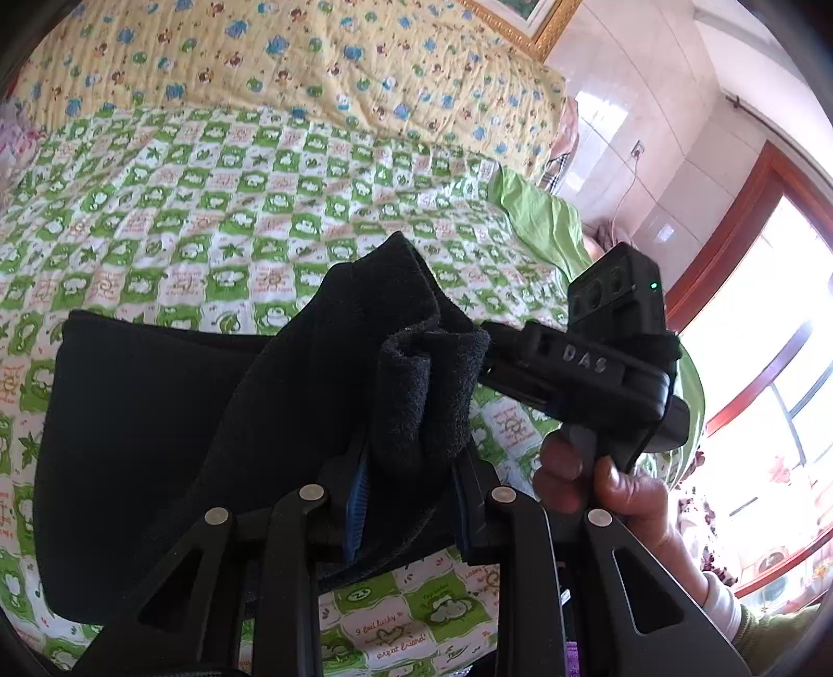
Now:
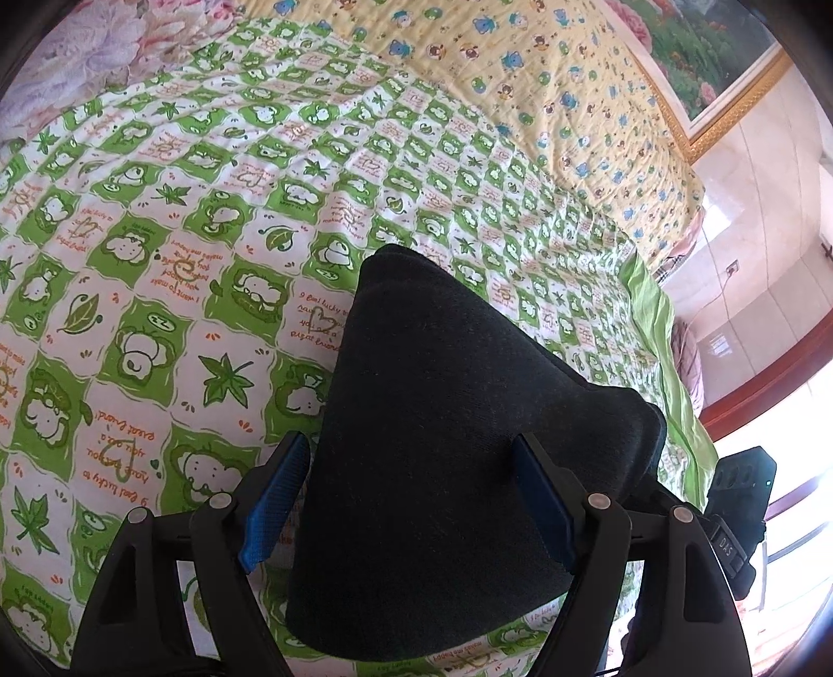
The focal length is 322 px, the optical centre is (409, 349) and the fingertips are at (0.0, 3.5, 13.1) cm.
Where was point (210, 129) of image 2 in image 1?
[20, 263]
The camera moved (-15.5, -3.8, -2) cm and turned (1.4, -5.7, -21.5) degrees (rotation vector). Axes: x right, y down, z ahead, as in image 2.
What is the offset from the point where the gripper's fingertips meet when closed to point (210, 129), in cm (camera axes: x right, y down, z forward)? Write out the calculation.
Match in image 1: (20, 263)
Lens distortion: too large to triangulate
Estimated depth ≈ 17.4 cm
Right of the camera ≈ -15.9 cm
Down from the camera ≈ -17.6 cm
From the fingertips = (right, down, depth) − fingertips = (-15.9, -17.6, 17.4) − (0.0, 3.5, 13.1) = (-15.9, -21.1, 4.3) cm
Would closing now pinch that exact spot? no
